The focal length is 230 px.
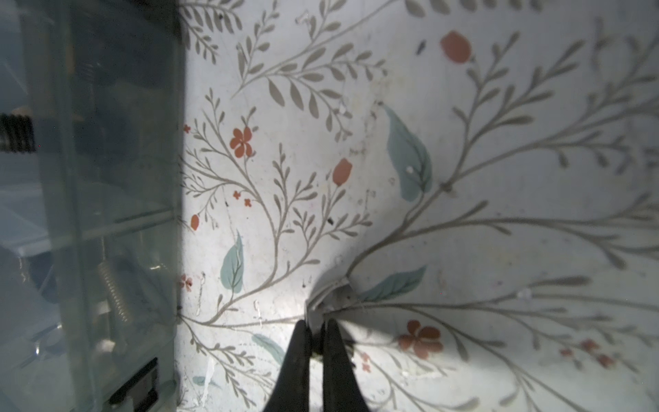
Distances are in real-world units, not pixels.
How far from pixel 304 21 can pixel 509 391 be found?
0.145 meters

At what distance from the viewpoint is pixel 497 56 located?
0.067 meters

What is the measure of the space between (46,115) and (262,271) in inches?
3.51

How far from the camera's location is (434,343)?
3.49 inches

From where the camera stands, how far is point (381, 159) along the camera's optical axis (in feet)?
0.273

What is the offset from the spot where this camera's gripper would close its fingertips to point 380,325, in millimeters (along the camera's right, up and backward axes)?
(27, 2, -1)

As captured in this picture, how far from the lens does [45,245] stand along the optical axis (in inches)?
2.99

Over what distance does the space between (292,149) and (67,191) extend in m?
0.076

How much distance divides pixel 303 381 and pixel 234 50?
11.5 centimetres

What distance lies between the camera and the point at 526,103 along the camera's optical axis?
0.066m

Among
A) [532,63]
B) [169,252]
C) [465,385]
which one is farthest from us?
[169,252]

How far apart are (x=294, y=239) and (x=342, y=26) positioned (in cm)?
7.8

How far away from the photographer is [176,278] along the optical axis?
13.3cm

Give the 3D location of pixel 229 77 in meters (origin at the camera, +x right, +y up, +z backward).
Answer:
(-0.038, 0.050, -0.100)

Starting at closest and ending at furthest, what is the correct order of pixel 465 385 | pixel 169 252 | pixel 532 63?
pixel 532 63 < pixel 465 385 < pixel 169 252

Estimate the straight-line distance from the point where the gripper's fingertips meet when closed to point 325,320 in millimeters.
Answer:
9

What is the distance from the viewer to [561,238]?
69 millimetres

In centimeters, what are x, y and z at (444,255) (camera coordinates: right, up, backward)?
(4.5, -1.8, -8.2)

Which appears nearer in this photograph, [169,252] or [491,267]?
[491,267]

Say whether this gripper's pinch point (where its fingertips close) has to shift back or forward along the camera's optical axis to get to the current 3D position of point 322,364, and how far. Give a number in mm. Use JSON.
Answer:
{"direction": "back", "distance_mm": 25}

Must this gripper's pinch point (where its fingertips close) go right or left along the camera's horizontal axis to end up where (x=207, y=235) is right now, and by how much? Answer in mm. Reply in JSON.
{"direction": "left", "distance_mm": 57}

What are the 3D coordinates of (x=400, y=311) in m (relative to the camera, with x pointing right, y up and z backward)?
(0.033, -0.041, -0.091)

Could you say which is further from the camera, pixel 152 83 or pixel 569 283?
pixel 152 83

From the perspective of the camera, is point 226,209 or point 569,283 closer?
point 569,283

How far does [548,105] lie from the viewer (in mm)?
65

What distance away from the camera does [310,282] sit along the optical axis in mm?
104
